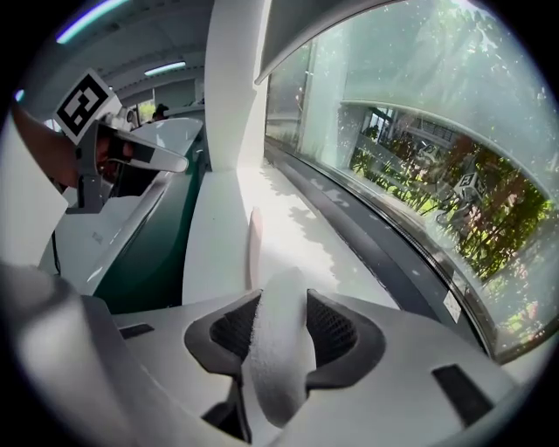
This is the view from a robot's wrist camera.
Q1. i need the depth for point 197,113
A1. 0.90 metres

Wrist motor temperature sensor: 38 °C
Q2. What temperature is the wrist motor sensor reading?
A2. The wrist motor temperature sensor reads 38 °C.

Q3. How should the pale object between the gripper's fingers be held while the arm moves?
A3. Firmly but gently, without squeezing hard.

Q4. Give me the depth of the spot seen at 254,248.
A4. 0.21 metres

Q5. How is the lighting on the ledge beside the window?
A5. Bright sunlight falls on the ledge, with some patchy shadows.

Q6. At what distance from the camera does point 224,193 appear?
A6. 0.34 metres

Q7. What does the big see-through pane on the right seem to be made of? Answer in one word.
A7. Glass

Q8. Between the spot seen at 254,248 and point 196,133, how far is it?
A8. 0.58 metres

